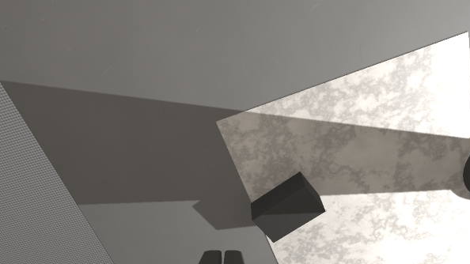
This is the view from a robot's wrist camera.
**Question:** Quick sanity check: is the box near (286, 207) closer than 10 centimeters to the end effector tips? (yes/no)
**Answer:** No

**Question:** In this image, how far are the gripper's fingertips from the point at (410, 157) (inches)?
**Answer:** About 12.8 inches

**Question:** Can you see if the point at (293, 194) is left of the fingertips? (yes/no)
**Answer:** No

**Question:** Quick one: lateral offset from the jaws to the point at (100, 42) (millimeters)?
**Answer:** Left 130 millimeters

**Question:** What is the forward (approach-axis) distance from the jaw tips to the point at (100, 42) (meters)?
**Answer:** About 0.236 meters

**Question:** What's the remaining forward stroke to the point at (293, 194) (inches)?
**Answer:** About 8.2 inches

